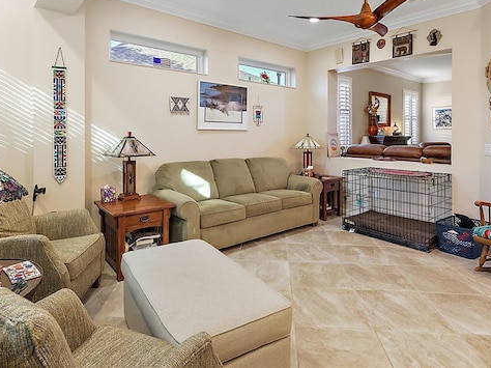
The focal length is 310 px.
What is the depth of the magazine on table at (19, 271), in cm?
170.1
